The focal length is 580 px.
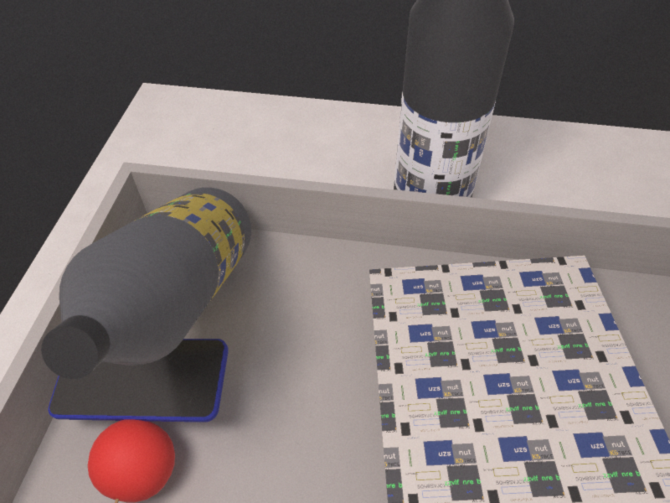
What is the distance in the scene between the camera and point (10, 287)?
1626 millimetres

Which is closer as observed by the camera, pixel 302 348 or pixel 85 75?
pixel 302 348

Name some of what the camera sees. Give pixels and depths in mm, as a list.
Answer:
- phone [148, 387]: 471 mm
- bottle [146, 283]: 353 mm

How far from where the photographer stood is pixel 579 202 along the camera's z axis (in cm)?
67.6

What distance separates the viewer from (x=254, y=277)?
24.03 inches

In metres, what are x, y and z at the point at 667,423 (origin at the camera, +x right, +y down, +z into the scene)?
(0.289, 0.150, 0.506)

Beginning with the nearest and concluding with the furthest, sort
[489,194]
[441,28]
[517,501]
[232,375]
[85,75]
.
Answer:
[517,501], [441,28], [232,375], [489,194], [85,75]

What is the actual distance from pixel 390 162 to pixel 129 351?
455 millimetres

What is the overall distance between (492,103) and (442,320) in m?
0.204

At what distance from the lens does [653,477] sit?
410 mm

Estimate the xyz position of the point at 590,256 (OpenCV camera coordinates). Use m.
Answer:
(0.262, 0.005, 0.599)

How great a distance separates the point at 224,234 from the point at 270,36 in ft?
6.916

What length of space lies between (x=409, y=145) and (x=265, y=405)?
28.1 centimetres

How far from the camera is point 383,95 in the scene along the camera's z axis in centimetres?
214.6

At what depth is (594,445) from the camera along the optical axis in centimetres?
43.0

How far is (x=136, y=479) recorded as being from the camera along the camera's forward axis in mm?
431

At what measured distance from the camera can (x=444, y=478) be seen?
1.384 feet

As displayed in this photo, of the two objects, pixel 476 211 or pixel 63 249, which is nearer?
pixel 476 211
